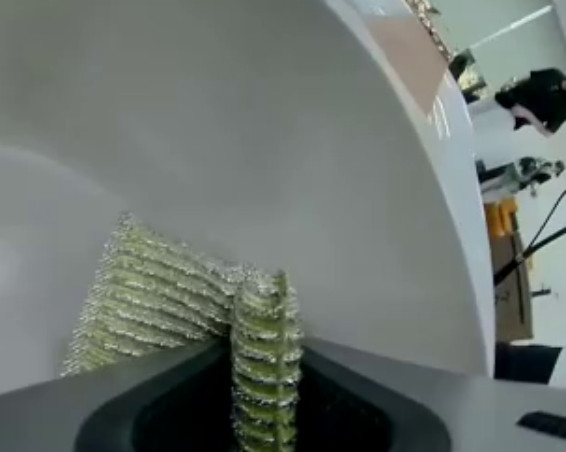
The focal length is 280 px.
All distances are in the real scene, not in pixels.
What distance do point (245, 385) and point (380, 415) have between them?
0.141ft

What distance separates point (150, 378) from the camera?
0.239 feet

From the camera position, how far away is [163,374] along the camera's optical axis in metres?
0.075

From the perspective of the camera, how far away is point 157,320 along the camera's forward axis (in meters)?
0.095

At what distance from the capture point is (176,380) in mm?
74

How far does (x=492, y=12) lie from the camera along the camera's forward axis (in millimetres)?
2849

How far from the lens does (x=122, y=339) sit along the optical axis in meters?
0.093

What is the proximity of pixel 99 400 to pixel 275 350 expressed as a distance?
52 mm

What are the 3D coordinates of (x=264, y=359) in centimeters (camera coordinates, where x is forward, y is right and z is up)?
(8.2, -0.5, -4.1)

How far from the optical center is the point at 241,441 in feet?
0.284

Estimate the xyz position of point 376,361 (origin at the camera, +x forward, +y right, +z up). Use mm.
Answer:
(83, 29, -42)

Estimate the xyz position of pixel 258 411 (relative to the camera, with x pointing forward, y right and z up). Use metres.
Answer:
(0.085, -0.007, -0.062)

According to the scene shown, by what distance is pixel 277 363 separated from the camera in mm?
81

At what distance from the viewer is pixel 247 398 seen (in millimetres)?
86
